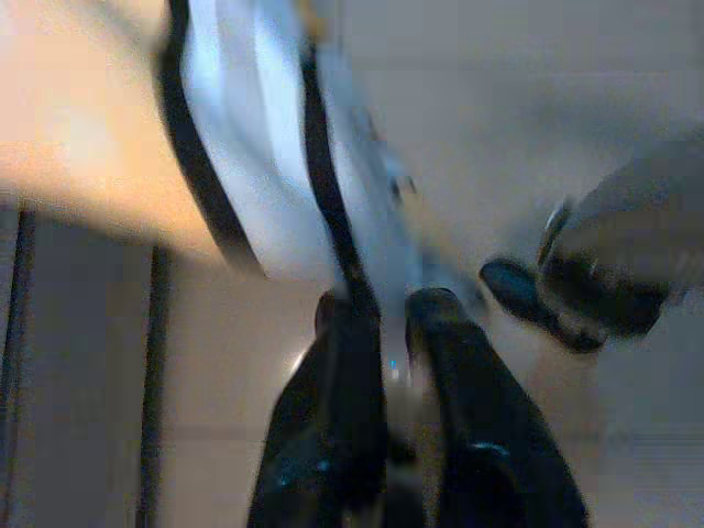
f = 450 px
Question: Camera-to-point (24, 397) range in meters?
Answer: 0.390

Question: Camera-to-point (224, 65) range in meters?
Answer: 0.093

Question: Can you tell how far point (348, 197) is from the camera in meters?
Answer: 0.095

Question: Work out how far point (179, 142) is from the camera's viewpoint. Give it in meters.
Answer: 0.088

